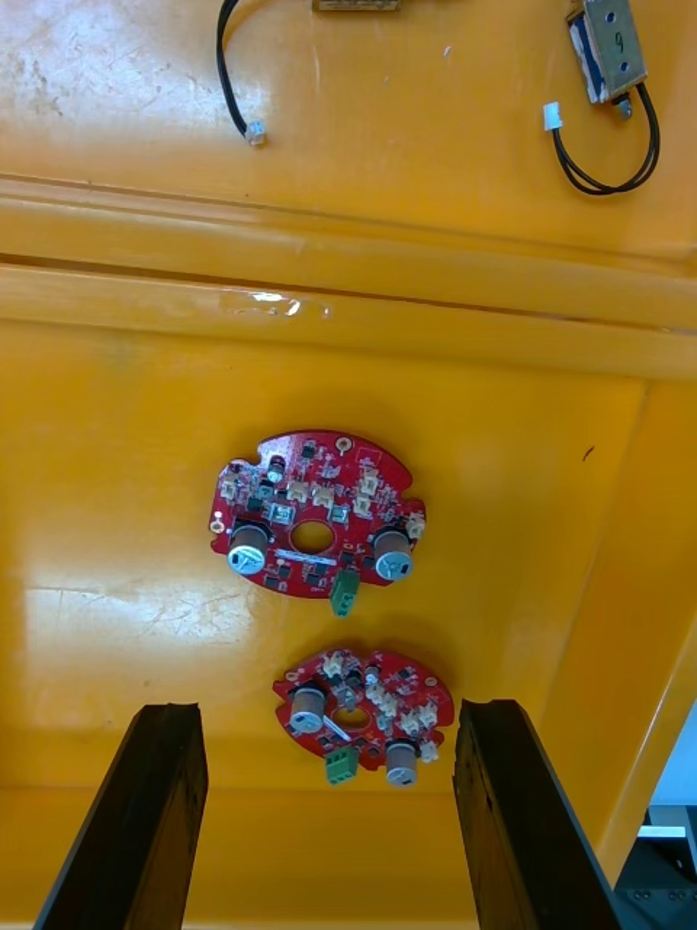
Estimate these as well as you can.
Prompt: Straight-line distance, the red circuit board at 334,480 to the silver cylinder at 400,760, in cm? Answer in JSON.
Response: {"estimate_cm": 16.4}

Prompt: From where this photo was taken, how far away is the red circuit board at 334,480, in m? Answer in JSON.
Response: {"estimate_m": 0.239}

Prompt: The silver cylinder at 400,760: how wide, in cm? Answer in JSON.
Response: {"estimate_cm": 1.5}

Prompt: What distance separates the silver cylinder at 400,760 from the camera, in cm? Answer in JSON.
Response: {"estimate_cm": 29.6}

